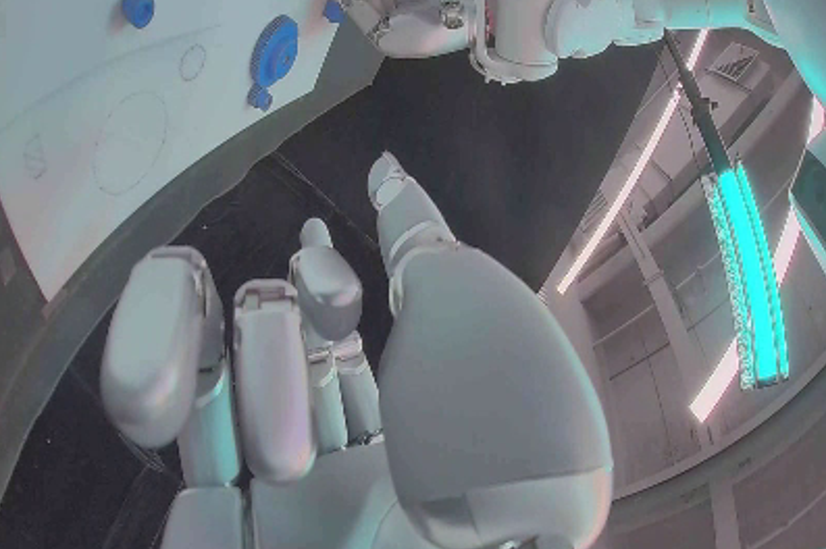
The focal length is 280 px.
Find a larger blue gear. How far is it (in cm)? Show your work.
Pixel: (275, 48)
Endpoints: (259, 83), (291, 20)
Span in the image = sqrt((291 - 259)^2 + (83 - 20)^2) = 71 px
Real span: about 5.8 cm
Distance = focal length * real span / span in the image = 280 * 5.8 / 71 = 22.9 cm
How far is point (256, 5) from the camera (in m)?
0.17
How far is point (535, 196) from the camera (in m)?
1.12
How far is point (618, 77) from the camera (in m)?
0.95
